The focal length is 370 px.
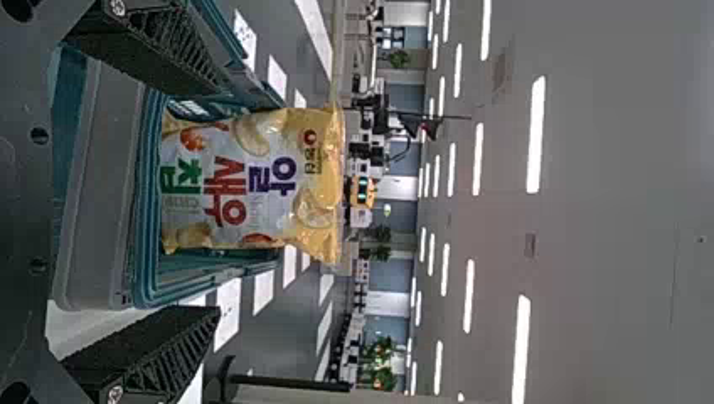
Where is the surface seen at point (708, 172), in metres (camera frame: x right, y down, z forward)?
(1.820, -0.144, 1.880)

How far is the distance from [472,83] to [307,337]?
557.7cm

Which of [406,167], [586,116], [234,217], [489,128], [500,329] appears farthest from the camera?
[406,167]

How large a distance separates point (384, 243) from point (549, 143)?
1001.3cm

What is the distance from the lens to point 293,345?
188.26 inches

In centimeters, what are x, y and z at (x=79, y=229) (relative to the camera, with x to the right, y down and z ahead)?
(-14.4, 1.5, 18.8)

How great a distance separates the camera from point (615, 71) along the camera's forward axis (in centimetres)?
272.3

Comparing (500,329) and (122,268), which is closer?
(122,268)

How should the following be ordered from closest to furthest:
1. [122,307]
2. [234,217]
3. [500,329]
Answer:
[122,307]
[234,217]
[500,329]

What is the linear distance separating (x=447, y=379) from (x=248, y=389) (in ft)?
19.054

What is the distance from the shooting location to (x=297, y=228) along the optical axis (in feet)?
1.348

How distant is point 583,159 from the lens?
10.073 ft

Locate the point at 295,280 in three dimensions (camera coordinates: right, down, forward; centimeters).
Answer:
(-77.7, 101.0, 460.7)

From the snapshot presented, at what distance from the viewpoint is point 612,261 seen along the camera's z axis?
2589mm

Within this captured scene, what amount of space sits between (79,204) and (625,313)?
9.969 feet

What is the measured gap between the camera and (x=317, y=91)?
521.3 cm

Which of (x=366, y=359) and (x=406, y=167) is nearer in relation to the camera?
(x=366, y=359)

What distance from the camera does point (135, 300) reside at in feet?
0.627

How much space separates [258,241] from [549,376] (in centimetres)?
382.9

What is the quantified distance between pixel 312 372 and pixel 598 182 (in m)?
5.429

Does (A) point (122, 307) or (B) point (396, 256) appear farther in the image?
(B) point (396, 256)

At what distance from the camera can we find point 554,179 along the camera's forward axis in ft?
11.680

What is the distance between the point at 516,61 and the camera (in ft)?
16.056
